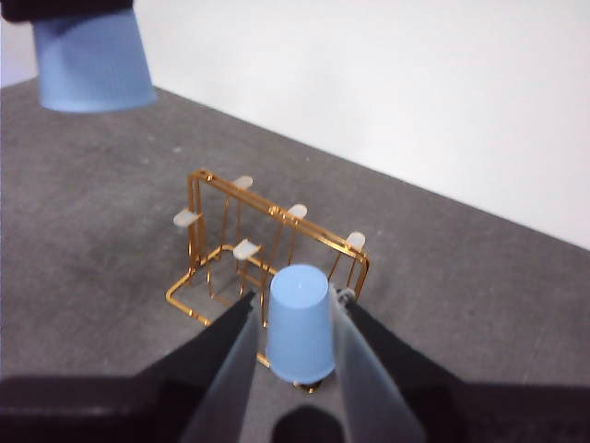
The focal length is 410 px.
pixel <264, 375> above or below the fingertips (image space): below
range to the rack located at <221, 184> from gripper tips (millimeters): 372
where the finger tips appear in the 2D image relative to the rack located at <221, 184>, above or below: below
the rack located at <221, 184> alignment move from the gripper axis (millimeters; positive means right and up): (-94, -64)
